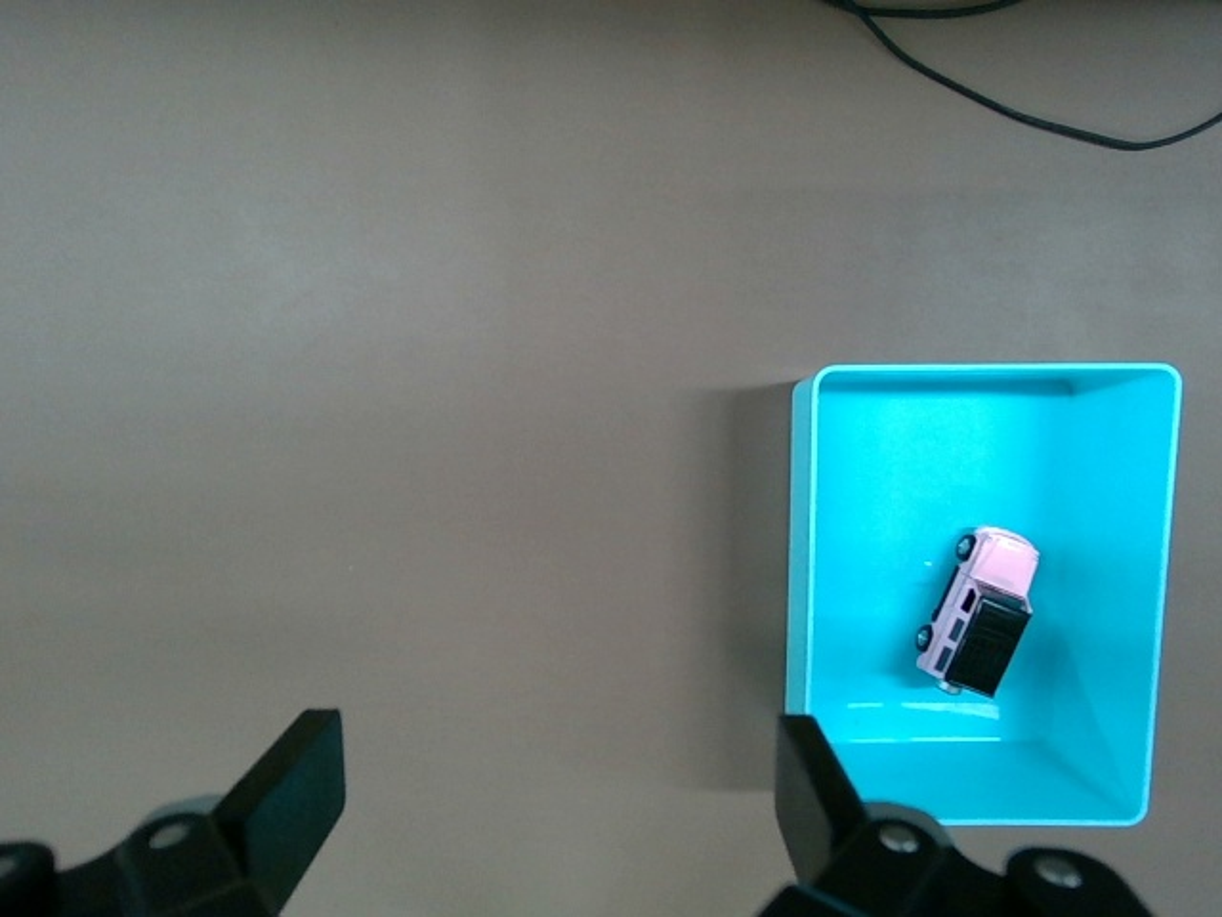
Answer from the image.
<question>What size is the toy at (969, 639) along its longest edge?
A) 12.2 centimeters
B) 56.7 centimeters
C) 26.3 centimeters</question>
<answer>A</answer>
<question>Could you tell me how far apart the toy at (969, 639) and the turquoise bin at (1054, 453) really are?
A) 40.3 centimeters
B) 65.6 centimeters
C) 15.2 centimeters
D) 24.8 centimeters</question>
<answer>C</answer>
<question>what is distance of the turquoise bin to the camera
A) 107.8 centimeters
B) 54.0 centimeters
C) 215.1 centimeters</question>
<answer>B</answer>
